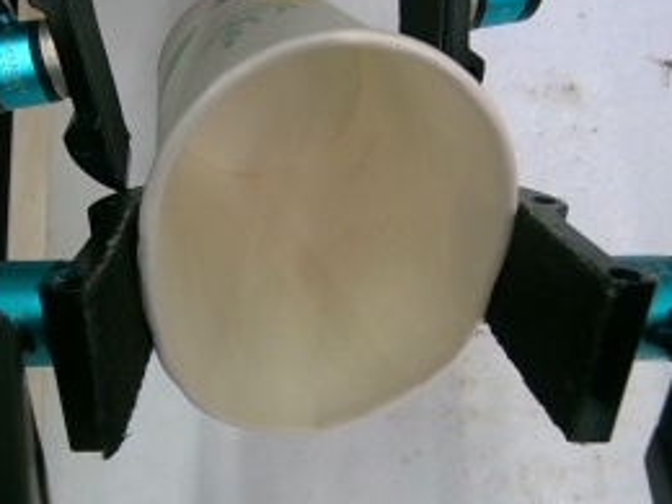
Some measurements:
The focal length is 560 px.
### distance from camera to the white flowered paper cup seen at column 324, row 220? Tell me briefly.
Roughly 128 mm from the viewpoint.

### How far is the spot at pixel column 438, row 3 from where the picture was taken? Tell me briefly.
Somewhere near 107 mm.

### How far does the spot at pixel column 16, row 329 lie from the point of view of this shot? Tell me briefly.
Somewhere near 66 mm.

